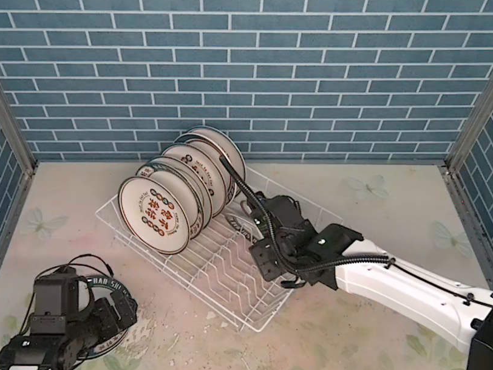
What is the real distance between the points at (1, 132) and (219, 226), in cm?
61.1
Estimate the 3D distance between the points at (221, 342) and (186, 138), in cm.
46.7
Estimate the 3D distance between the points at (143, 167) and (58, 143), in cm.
36.3
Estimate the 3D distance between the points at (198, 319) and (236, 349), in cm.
10.1
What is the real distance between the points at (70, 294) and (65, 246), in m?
0.432
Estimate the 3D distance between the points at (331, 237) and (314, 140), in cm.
64.0
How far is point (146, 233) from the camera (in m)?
1.037
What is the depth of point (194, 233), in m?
1.009
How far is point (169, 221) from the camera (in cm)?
98.1
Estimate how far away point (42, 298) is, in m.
0.634
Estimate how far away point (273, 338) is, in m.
0.920
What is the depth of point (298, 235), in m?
0.653
